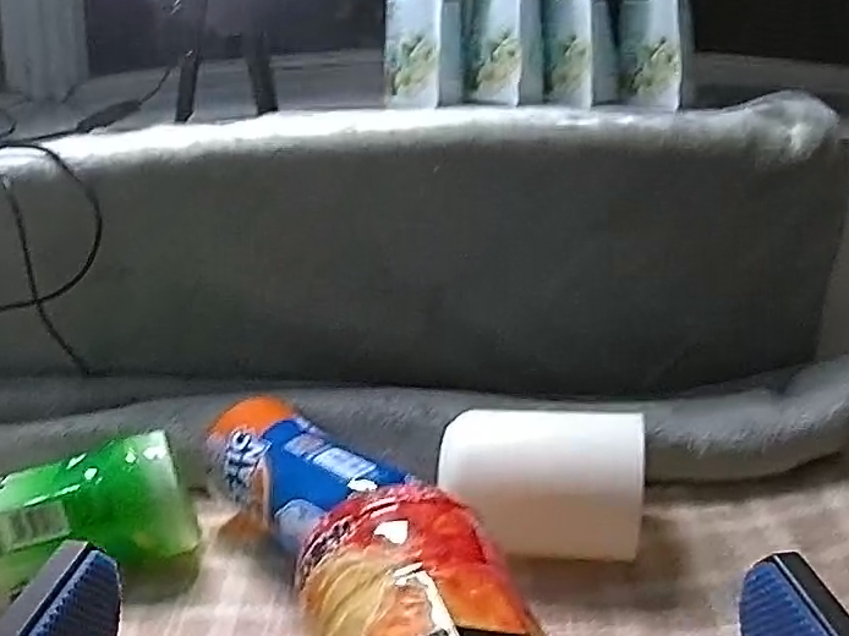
Query: If this photo were printed as a transparency, would the white roll appear on the right or left when viewed face-down?
Result: Left
Query: If this photo were printed and then turned round through a half circle, which side would the white roll be on, left or right?
Result: Left
